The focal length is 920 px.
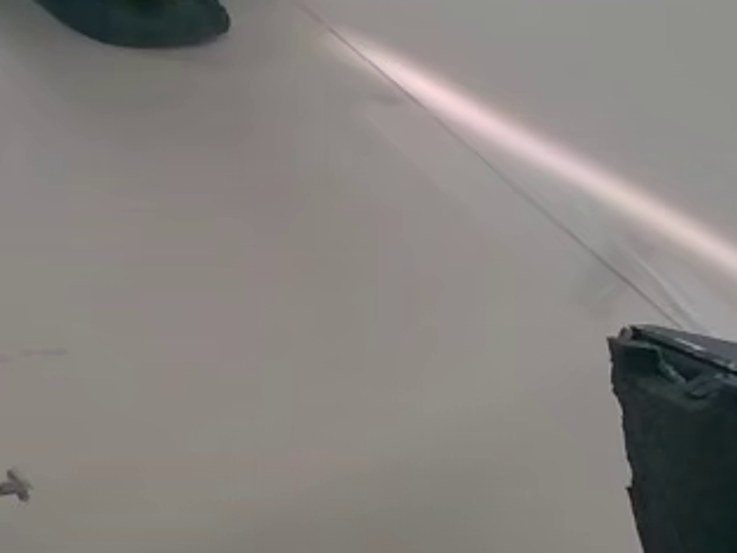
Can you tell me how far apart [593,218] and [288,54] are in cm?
12.4

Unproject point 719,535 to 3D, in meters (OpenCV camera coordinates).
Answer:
(0.029, 0.021, 0.083)

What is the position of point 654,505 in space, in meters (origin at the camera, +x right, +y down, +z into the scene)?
(0.027, 0.022, 0.094)

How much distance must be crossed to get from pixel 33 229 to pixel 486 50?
0.240m

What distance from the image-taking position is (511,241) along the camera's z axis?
30.7 centimetres

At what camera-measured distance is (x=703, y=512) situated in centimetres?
8.5

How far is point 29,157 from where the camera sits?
0.248 m

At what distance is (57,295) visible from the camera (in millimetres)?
215

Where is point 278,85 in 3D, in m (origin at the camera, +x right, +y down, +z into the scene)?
(-0.032, -0.068, 0.328)

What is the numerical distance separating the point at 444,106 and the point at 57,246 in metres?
0.178

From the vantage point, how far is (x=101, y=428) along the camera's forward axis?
193 millimetres

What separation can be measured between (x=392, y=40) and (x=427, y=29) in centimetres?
2.5

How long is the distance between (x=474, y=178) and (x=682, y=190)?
9.3 cm

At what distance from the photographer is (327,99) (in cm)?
33.3

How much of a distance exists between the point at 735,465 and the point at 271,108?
0.829 feet

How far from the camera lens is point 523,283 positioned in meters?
0.291

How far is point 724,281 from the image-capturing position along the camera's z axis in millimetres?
333

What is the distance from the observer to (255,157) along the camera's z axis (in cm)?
28.9
